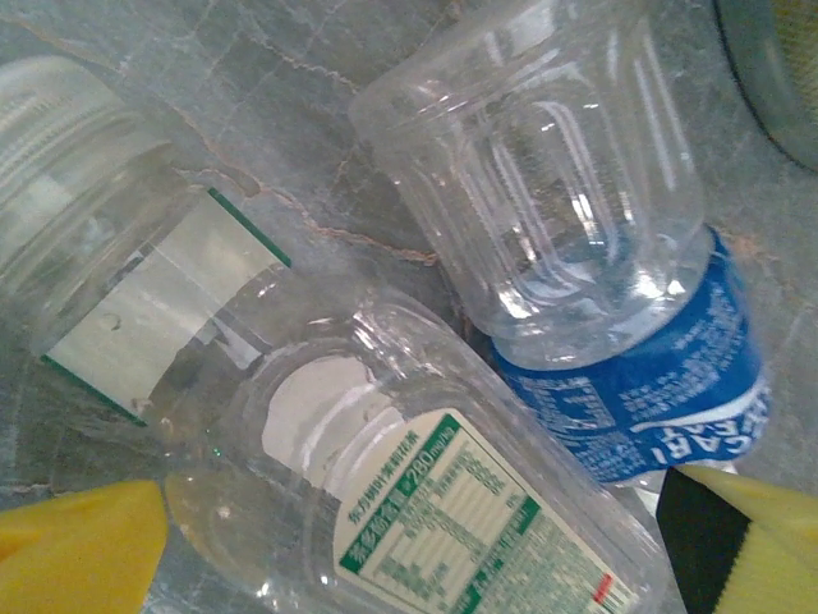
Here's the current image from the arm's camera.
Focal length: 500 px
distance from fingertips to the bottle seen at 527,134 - 6.8 centimeters.
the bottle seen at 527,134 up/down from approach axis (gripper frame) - Up 6.1 centimeters.
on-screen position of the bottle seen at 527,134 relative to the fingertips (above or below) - Above.
